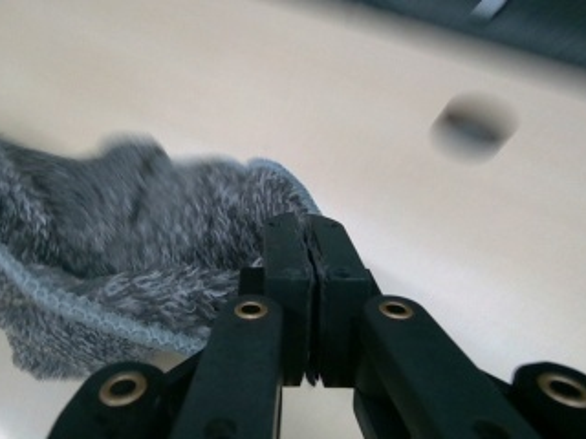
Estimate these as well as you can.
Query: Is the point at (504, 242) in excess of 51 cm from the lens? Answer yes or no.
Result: no
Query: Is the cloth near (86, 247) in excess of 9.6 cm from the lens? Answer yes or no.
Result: yes
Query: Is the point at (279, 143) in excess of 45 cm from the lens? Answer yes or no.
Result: no
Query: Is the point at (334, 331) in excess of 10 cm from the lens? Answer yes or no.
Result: no
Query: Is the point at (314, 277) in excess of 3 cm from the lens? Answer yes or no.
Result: yes
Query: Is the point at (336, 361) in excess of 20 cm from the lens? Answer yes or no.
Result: no
